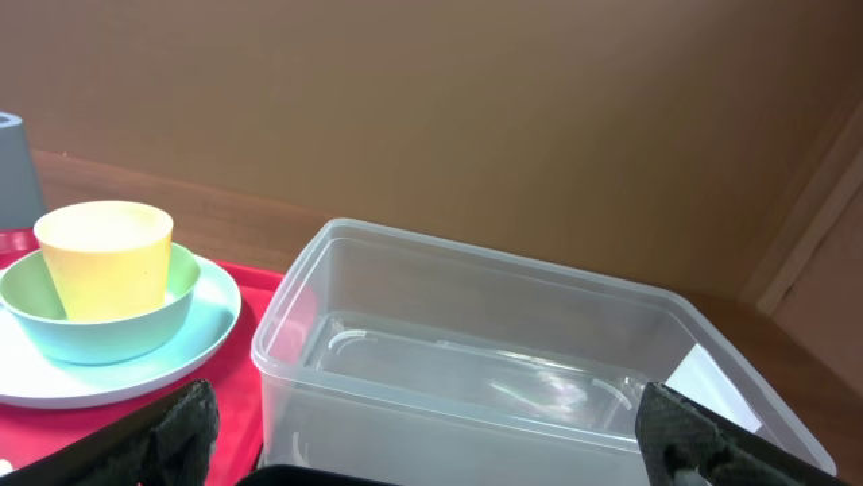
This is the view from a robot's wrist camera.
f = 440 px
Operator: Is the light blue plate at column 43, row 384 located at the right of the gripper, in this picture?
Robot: no
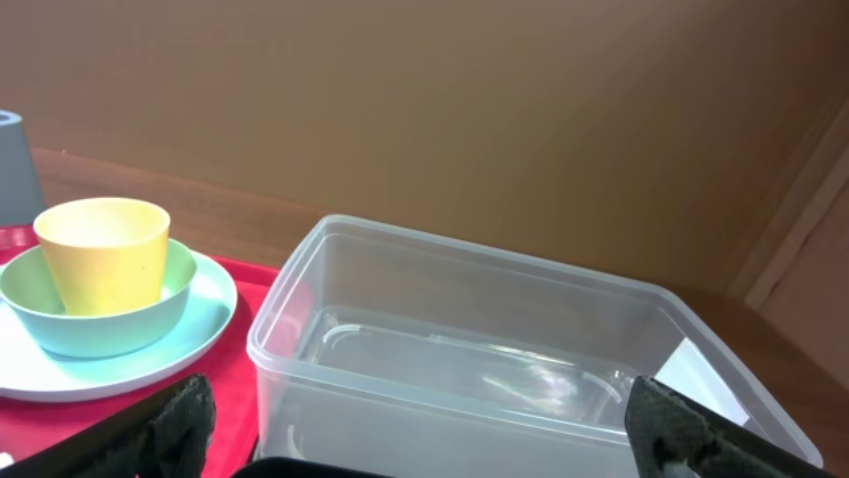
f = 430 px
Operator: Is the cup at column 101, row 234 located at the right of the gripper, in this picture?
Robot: no
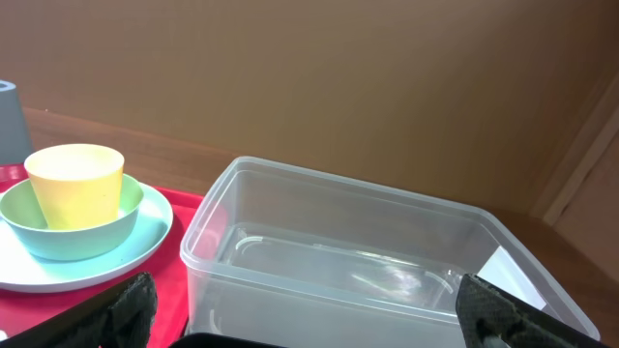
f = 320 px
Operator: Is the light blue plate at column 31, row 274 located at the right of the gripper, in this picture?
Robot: no
